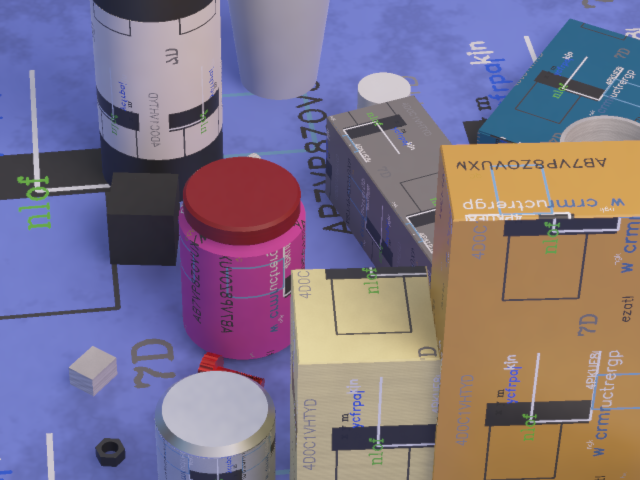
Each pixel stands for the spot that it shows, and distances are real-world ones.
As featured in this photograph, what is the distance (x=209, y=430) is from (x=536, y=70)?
0.540 m

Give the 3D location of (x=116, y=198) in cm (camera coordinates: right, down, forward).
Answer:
(-13.8, -2.8, 133.2)

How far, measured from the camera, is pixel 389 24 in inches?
61.94

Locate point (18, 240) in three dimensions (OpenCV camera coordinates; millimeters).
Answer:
(-209, 0, 1366)

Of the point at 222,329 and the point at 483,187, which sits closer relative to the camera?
the point at 483,187

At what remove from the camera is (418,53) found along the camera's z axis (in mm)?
1543

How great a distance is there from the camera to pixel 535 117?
1.450 metres

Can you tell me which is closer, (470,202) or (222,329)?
(470,202)

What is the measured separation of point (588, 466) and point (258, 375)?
1.008ft

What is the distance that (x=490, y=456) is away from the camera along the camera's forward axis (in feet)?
3.318

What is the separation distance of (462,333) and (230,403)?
0.581 ft

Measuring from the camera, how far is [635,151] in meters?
0.947

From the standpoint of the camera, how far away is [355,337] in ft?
3.214

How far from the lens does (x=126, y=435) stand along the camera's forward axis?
1226mm

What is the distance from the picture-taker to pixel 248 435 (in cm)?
106.0

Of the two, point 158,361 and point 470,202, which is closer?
point 470,202

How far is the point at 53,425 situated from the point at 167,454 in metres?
0.184
